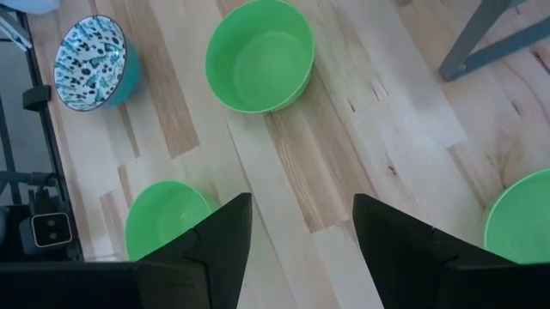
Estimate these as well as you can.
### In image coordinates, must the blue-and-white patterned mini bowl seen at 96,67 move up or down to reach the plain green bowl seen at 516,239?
down

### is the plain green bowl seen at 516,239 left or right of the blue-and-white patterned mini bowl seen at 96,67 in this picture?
right

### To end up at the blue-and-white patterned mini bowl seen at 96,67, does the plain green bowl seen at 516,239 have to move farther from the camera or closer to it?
farther

